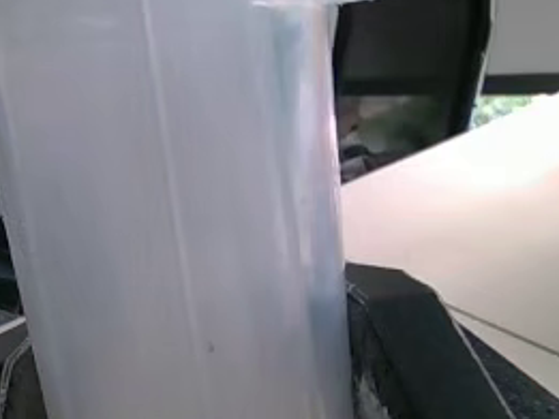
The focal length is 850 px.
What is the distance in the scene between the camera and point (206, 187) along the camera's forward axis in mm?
75

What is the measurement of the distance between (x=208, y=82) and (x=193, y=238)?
1.4 centimetres

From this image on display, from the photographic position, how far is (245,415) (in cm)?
7.8

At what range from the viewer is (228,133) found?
0.246 ft

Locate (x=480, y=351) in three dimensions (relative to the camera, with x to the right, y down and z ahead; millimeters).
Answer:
(16, 12, 74)

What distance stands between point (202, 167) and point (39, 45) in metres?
0.018

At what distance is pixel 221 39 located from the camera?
7.4cm

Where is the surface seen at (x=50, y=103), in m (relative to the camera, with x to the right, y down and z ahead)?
(-0.020, -0.009, 0.073)

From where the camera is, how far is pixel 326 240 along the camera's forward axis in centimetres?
8.1

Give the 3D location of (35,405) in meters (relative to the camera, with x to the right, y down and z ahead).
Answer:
(-0.024, 0.019, 0.079)

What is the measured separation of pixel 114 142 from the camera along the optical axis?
7.3cm

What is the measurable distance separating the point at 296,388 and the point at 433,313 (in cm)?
1.4

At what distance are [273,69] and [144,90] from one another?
1.2 cm

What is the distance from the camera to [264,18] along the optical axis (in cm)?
7.5

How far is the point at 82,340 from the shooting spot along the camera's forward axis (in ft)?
0.246

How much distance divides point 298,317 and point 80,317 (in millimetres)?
20

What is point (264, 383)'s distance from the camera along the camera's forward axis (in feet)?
0.257
